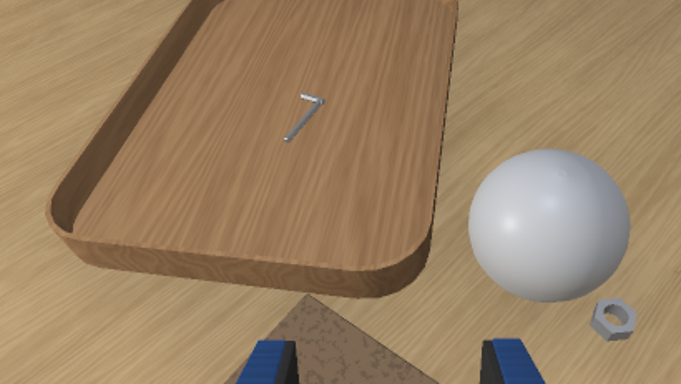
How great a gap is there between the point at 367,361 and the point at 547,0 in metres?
0.332

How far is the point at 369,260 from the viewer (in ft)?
0.848

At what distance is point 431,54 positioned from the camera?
36.5 cm

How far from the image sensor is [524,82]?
0.339 m

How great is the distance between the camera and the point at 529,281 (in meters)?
0.202

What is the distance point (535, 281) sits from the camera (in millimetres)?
201

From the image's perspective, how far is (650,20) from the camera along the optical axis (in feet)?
1.211

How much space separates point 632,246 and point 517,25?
200 millimetres

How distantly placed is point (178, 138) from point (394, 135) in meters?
0.135

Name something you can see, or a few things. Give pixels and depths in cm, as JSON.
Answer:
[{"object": "tray", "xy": [236, 118], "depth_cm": 34.1}, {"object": "ball", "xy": [548, 225], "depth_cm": 19.2}, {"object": "nut", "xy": [620, 313], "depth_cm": 22.4}, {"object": "hex key", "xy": [306, 117], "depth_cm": 32.9}]

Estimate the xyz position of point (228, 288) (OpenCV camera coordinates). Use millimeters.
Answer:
(-55, 48, 261)

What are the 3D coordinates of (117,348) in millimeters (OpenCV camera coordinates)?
(-103, 73, 246)

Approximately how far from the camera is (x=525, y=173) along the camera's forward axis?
204 millimetres

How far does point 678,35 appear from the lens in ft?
1.163
